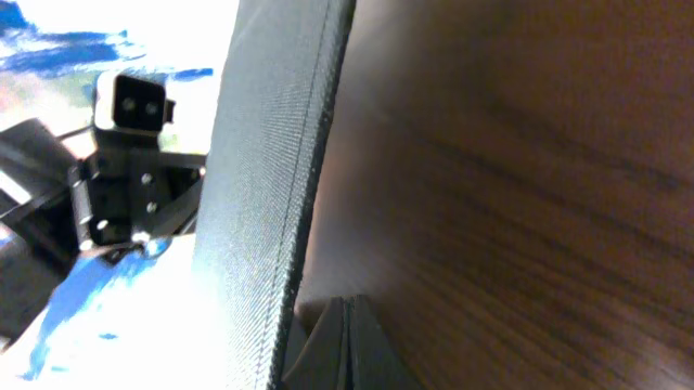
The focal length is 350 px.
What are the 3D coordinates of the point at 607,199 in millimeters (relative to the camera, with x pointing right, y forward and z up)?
(63, 83, -2)

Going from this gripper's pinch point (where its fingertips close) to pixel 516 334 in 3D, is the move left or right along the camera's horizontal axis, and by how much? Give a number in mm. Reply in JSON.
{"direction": "right", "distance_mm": 51}

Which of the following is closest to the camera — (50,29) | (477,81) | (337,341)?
(337,341)

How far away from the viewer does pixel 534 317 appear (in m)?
0.10

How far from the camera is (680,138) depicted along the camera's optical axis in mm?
71

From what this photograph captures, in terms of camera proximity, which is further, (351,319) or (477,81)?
(477,81)

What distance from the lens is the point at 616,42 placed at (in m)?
0.08

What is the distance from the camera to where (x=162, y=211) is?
24.8 cm

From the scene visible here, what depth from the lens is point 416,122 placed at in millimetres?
148

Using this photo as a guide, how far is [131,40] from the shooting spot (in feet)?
2.99

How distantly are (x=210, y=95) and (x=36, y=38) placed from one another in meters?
0.41

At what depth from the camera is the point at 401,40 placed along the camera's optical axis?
0.16 metres

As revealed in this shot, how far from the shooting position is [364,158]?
0.19 m

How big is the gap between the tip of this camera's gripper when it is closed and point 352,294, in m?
0.10

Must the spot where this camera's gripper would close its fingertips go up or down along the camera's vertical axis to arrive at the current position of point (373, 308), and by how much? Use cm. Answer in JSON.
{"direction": "down", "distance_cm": 2.3}

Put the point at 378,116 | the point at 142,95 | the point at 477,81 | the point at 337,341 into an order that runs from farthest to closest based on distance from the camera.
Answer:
the point at 142,95, the point at 378,116, the point at 477,81, the point at 337,341

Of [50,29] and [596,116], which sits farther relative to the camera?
[50,29]

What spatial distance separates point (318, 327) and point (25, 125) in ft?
1.11

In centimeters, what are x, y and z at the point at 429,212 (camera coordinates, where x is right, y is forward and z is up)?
(3.4, 14.0, -0.8)

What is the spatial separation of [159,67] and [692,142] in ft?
3.61

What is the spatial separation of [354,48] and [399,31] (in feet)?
0.15

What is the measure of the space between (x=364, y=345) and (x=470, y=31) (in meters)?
0.11

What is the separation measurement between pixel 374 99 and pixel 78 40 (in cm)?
103.0

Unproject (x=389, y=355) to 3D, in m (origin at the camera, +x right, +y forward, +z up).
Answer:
(0.008, 0.062, -0.029)

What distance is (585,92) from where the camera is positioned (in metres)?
0.09

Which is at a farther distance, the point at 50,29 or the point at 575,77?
the point at 50,29

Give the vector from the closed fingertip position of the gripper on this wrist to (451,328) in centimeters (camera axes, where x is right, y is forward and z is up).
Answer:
(4.0, 3.3, -1.5)
